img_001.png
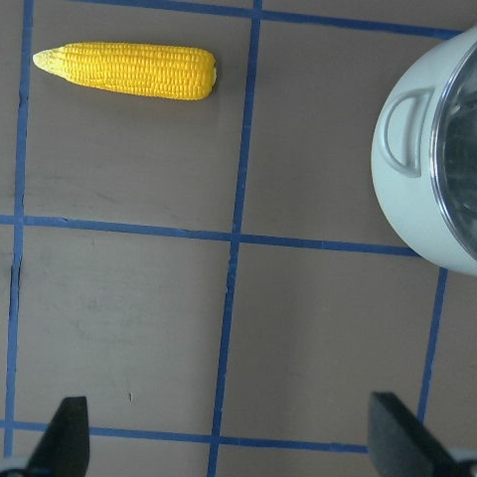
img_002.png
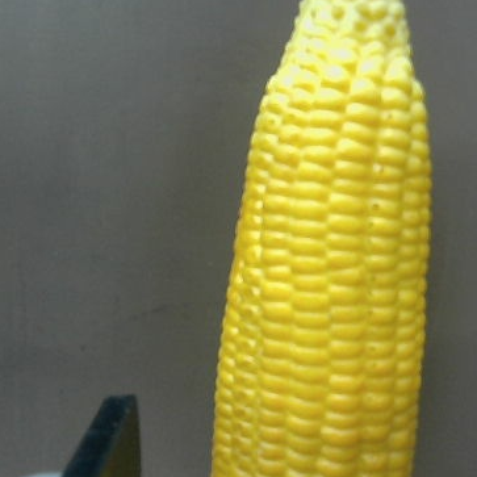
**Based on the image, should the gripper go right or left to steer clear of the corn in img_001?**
right

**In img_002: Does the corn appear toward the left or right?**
right

